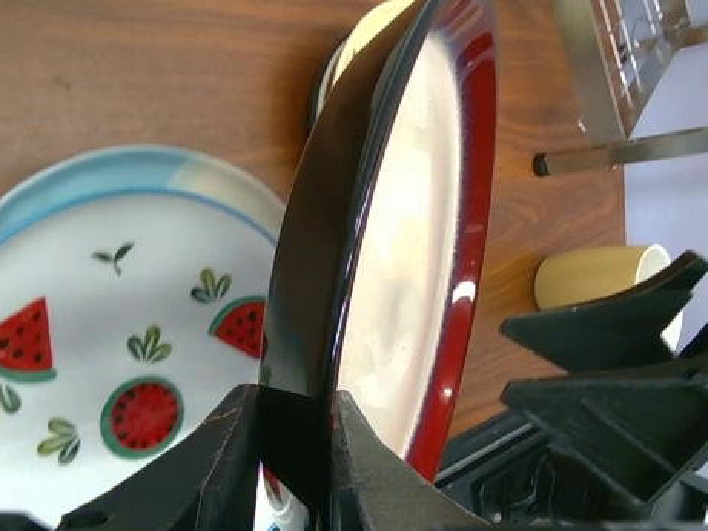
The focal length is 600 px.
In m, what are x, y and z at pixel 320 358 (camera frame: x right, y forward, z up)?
(-0.007, 0.119, -0.019)

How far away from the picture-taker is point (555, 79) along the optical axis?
2.018 feet

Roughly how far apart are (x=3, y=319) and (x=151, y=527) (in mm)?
207

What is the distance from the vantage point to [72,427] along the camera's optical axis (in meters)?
0.256

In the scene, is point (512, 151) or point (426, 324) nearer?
point (426, 324)

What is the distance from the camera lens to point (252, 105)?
0.372m

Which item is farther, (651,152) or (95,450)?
(651,152)

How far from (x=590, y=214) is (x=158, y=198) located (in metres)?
0.532

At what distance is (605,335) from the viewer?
1.198 feet

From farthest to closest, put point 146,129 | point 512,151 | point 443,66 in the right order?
point 512,151, point 146,129, point 443,66

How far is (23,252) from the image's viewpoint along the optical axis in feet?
0.770

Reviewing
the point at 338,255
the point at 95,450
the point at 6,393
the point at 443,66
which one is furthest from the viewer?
the point at 95,450

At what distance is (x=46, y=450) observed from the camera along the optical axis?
9.81 inches

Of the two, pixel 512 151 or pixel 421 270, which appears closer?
pixel 421 270

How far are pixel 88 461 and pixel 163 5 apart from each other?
9.57 inches

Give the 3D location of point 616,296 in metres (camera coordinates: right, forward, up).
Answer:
(0.157, 0.364, -0.019)

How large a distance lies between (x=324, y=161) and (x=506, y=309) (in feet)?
1.515

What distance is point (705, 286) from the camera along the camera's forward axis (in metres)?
0.732

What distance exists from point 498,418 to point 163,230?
1.292 feet

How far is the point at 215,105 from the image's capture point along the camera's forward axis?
0.354 meters

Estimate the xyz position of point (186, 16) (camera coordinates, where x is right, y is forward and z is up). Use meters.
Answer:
(-0.095, 0.341, 0.141)

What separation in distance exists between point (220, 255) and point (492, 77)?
0.149 meters

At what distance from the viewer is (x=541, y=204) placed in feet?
1.974
